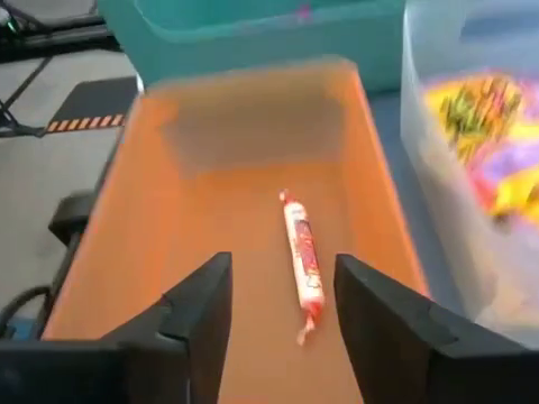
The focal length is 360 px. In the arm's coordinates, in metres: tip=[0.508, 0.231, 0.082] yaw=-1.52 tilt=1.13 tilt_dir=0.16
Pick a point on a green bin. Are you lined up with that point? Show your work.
Green bin: at (184, 38)
Going straight down, the gripper lands at: (316, 361)
Offset right in the picture ≈ -0.056 m
Offset up in the picture ≈ 0.183 m
Picture right, in the arm's axes = (cos(yaw), sin(yaw)) = (cos(-1.52), sin(-1.52)) = (0.051, -0.999)
Picture up, in the arm's axes = (-sin(yaw), cos(yaw)) = (0.999, 0.051)
Move = offset right × picture right + offset up × picture up = -0.056 × (0.051, -0.999) + 0.183 × (0.999, 0.051) = (0.180, 0.065) m
Target = tip + move = (0.508, 0.231) + (0.180, 0.065) = (0.688, 0.296) m
Distance to move = √(0.180² + 0.065²) = 0.191 m
Lined up (within 0.02 m)? 0.191 ≥ 0.02, so no
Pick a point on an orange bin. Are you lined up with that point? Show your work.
Orange bin: at (239, 135)
Going straight down, the gripper lands at: (316, 361)
Offset right in the picture ≈ -0.030 m
Offset up in the picture ≈ 0.135 m
Picture right, in the arm's axes = (cos(yaw), sin(yaw)) = (cos(-1.52), sin(-1.52)) = (0.051, -0.999)
Picture up, in the arm's axes = (-sin(yaw), cos(yaw)) = (0.999, 0.051)
Move = offset right × picture right + offset up × picture up = -0.030 × (0.051, -0.999) + 0.135 × (0.999, 0.051) = (0.133, 0.037) m
Target = tip + move = (0.508, 0.231) + (0.133, 0.037) = (0.641, 0.268) m
Distance to move = √(0.133² + 0.037²) = 0.138 m
Lined up (within 0.02 m)? 0.138 ≥ 0.02, so no
